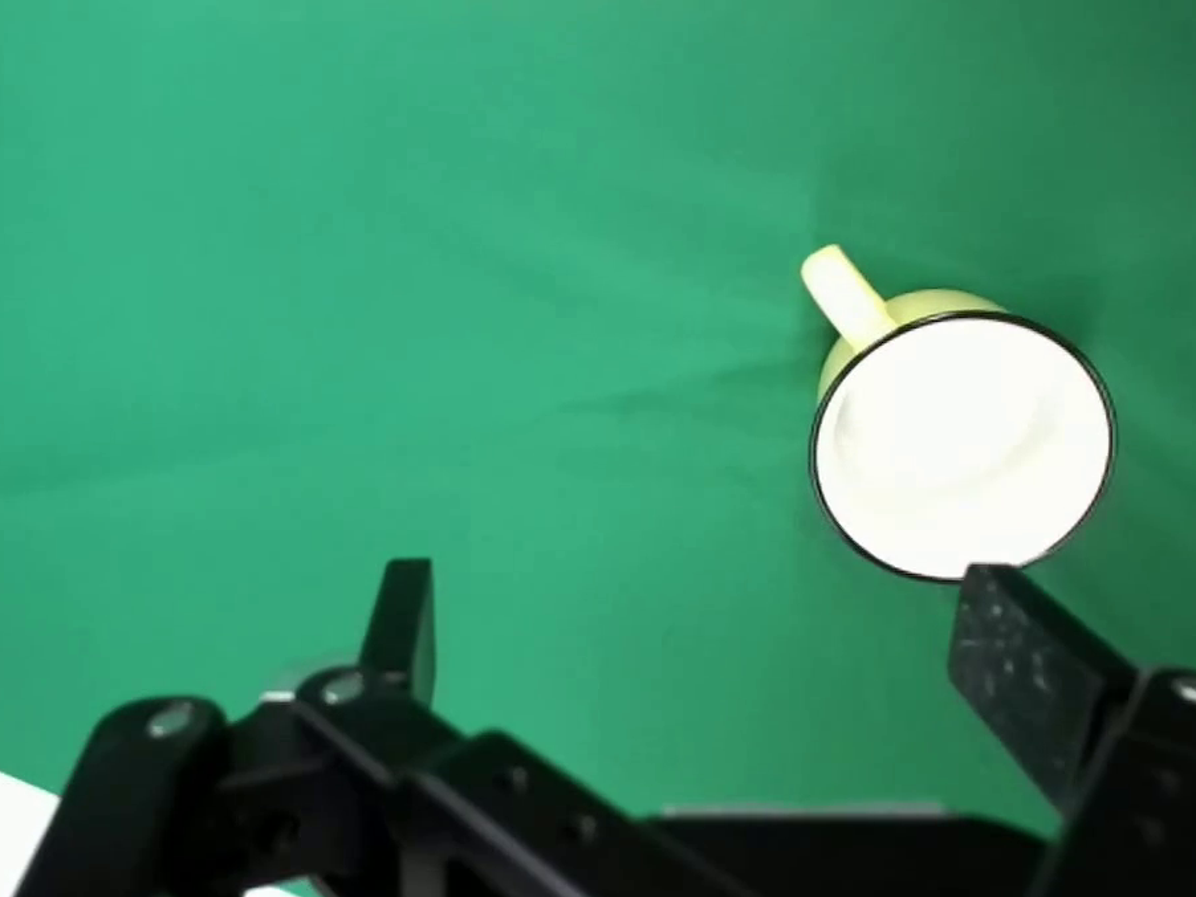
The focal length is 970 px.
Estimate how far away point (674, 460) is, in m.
0.434
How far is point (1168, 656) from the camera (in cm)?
40.4
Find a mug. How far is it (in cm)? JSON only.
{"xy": [964, 419], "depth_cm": 38.3}
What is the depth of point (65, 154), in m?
0.463
